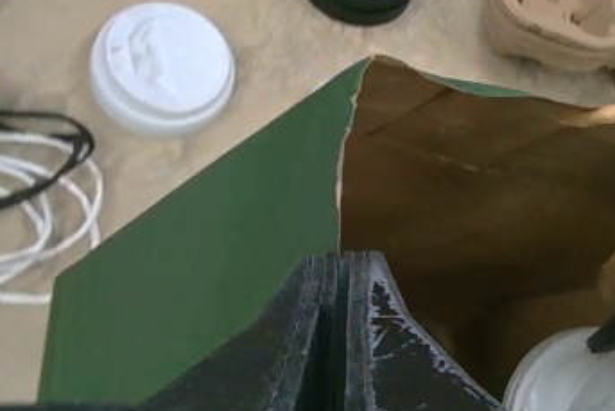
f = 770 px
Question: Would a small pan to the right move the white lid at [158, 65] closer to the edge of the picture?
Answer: yes

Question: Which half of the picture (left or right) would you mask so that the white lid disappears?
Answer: left

